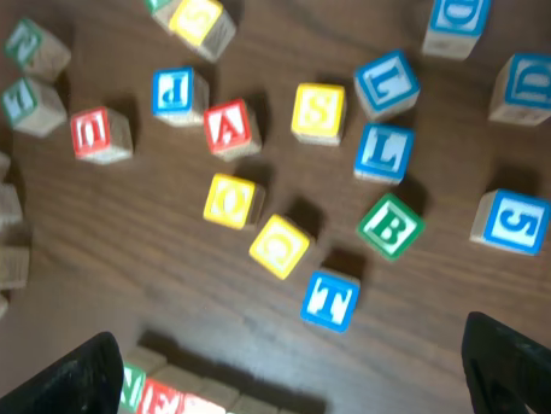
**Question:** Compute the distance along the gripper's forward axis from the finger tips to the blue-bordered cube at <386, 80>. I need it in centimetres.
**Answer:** 17.9cm

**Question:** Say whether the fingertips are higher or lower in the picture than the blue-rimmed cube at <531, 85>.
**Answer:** lower

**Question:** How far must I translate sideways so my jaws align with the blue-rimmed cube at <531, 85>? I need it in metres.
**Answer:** right 0.142m

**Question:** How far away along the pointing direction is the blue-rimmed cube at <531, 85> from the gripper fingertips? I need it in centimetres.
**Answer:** 16.0cm

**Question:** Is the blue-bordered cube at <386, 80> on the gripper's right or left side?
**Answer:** right

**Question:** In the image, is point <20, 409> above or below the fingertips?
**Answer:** below

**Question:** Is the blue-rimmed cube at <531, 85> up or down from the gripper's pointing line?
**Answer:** up

